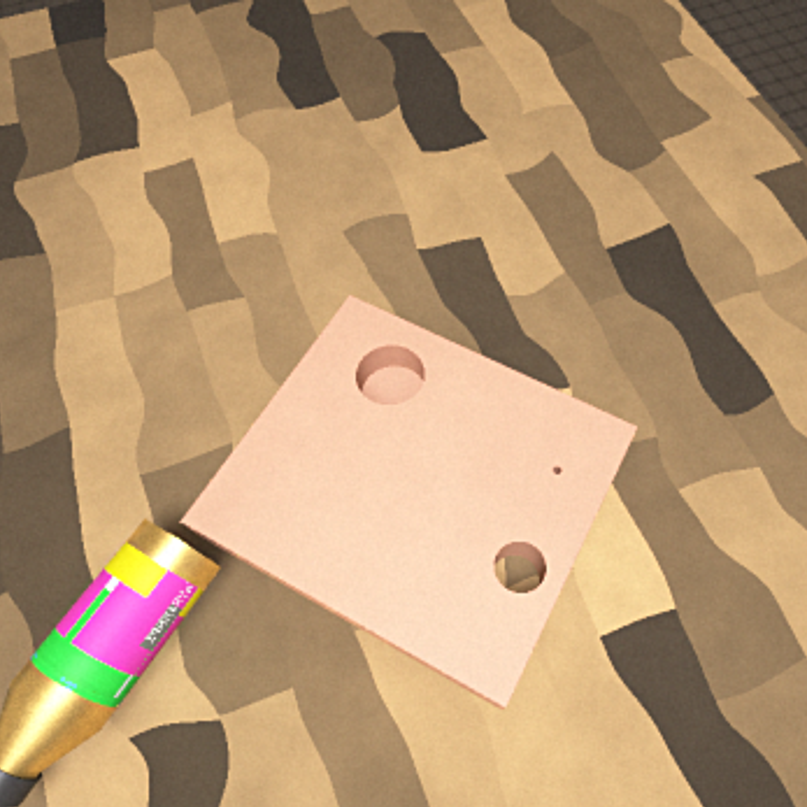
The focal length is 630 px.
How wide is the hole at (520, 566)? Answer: around 3 cm
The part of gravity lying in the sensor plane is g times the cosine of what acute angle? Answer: around 62°
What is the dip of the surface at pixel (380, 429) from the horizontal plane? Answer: around 0°
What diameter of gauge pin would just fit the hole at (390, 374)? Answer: around 4 cm
